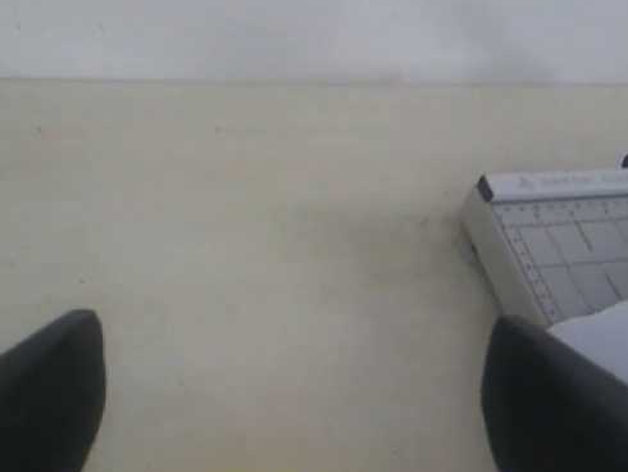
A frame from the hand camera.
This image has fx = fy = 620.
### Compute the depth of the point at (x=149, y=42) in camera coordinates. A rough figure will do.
Estimated at 44 cm.

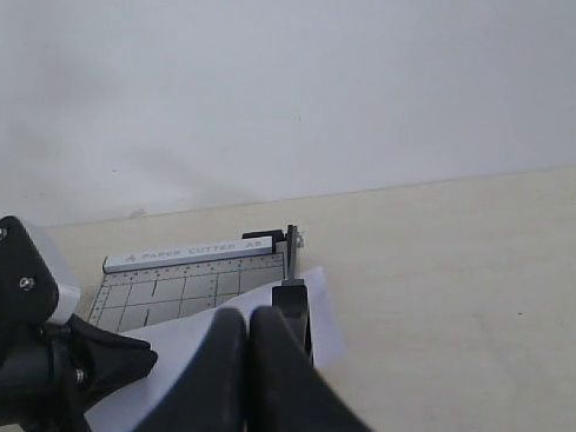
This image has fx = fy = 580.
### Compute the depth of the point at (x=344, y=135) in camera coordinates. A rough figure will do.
Estimated at 64 cm.

